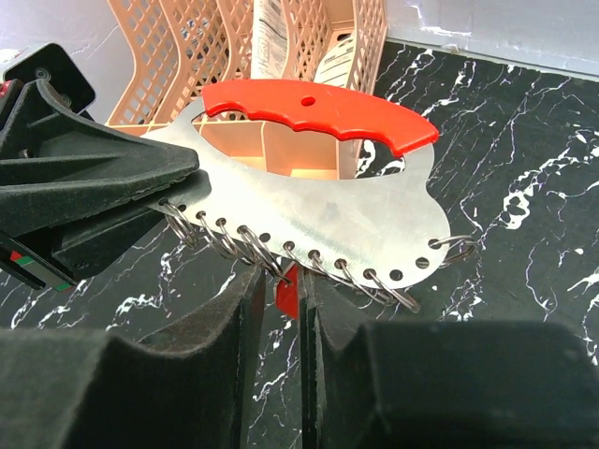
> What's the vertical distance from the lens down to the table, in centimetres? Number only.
35.0
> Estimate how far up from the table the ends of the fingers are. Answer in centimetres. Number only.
22.0
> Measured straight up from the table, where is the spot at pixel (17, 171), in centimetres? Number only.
27.3
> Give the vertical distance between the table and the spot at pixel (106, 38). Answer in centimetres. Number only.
11.1
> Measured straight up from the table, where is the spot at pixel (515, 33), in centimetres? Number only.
1.6
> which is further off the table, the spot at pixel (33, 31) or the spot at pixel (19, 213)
spot at pixel (19, 213)
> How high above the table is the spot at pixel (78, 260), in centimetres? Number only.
23.8
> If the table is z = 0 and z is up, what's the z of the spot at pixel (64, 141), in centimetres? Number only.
25.8
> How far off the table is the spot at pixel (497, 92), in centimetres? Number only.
0.0
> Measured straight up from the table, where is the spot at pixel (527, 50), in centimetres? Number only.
0.0
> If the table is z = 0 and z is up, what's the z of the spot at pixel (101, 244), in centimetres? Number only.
23.9
